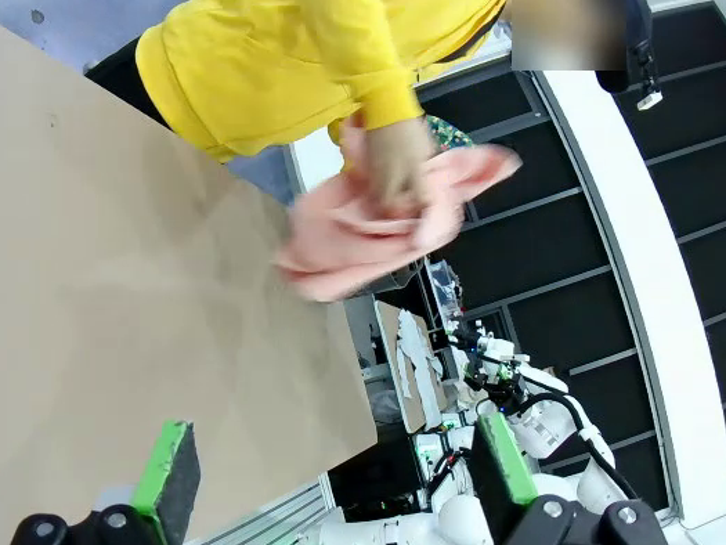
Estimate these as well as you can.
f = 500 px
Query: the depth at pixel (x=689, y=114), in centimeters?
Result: 395.4 centimeters
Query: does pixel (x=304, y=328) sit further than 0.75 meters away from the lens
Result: yes
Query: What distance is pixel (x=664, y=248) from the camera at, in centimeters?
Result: 397.4 centimeters
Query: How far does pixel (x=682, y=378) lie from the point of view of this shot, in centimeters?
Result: 377.3 centimeters
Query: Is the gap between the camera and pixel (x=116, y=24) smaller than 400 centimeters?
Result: yes
